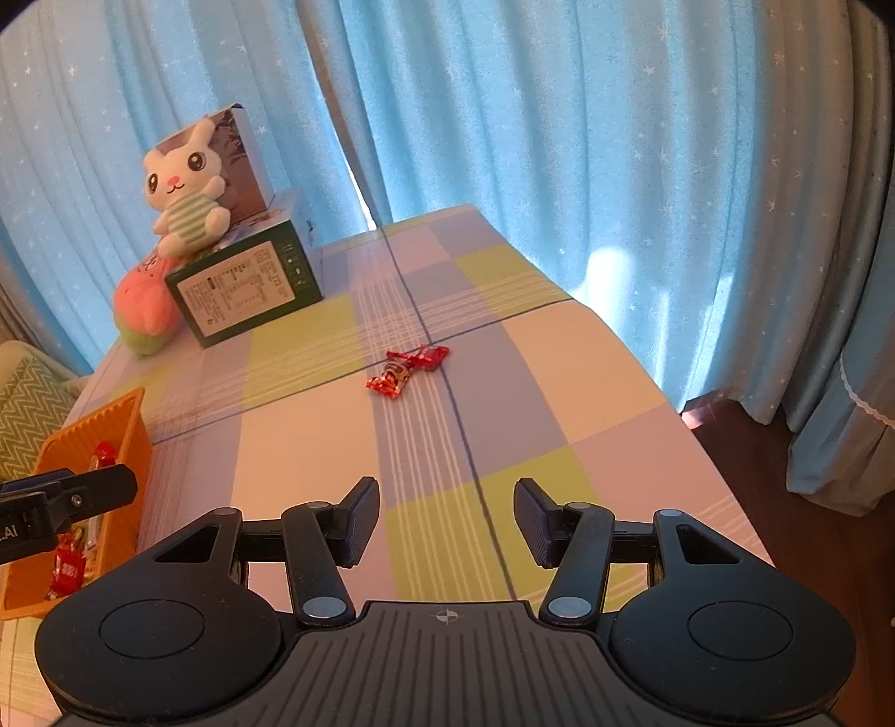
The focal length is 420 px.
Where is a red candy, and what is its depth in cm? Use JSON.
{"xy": [427, 357], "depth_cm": 40.2}
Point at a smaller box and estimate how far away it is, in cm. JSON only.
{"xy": [262, 271], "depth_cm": 51.2}
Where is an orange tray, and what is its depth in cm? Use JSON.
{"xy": [116, 423], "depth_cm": 39.4}
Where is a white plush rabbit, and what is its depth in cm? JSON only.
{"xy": [184, 183], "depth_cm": 43.5}
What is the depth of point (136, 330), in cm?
53.9
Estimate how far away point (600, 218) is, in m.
0.792
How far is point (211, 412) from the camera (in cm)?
43.8
